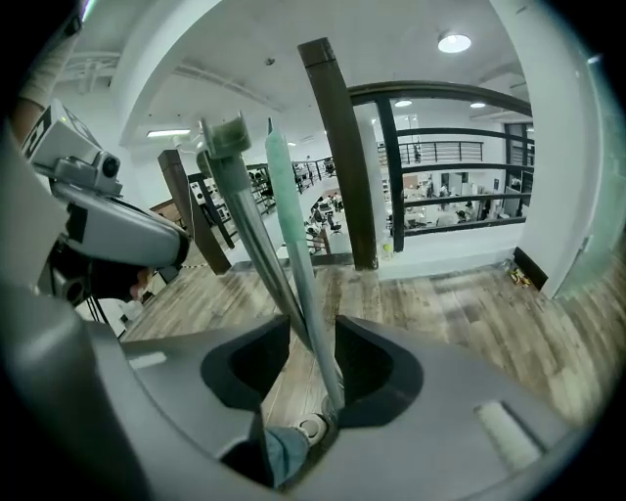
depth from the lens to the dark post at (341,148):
594 millimeters
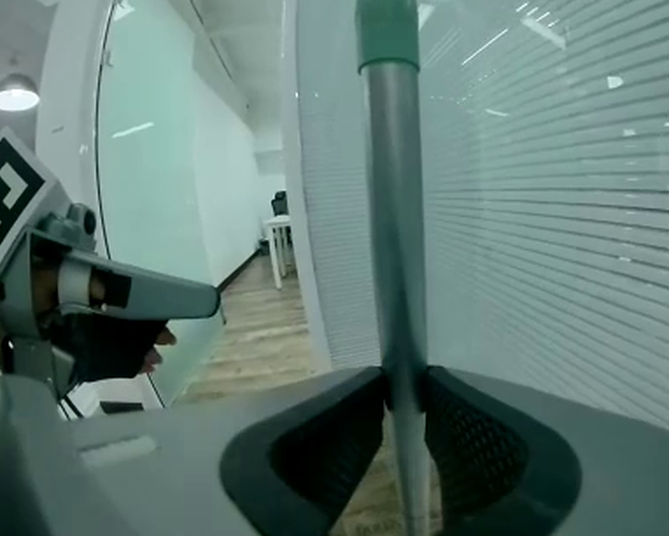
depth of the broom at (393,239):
92 millimeters
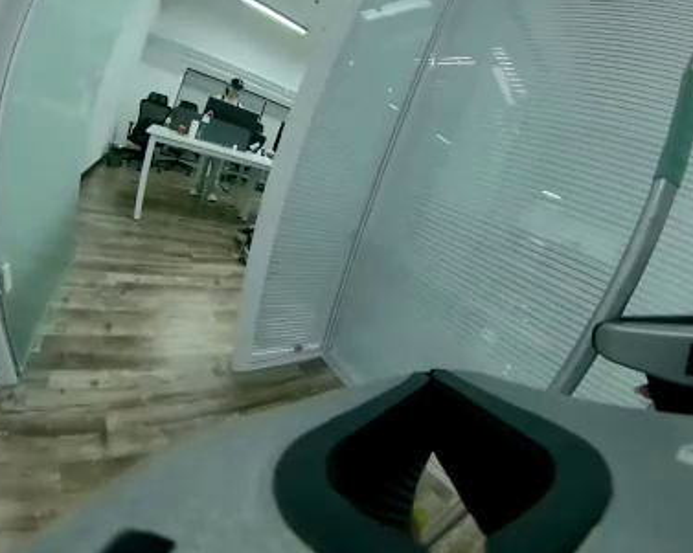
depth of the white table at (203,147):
2416 millimeters
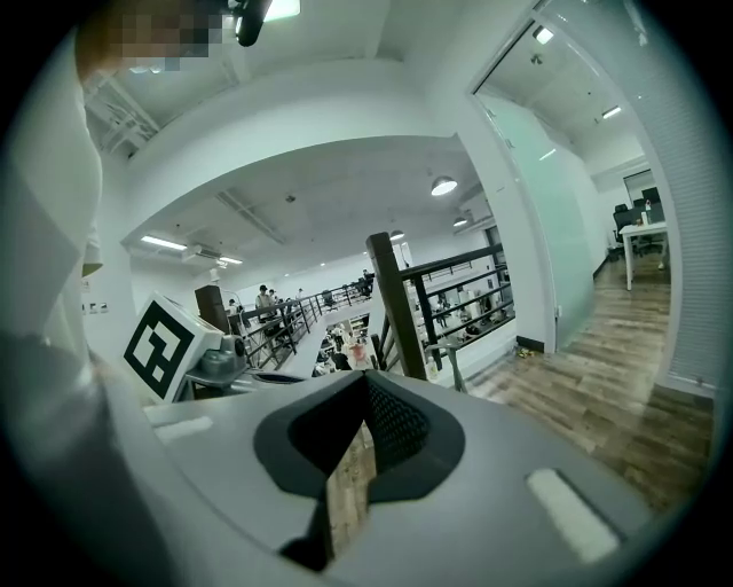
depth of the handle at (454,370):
557 millimeters
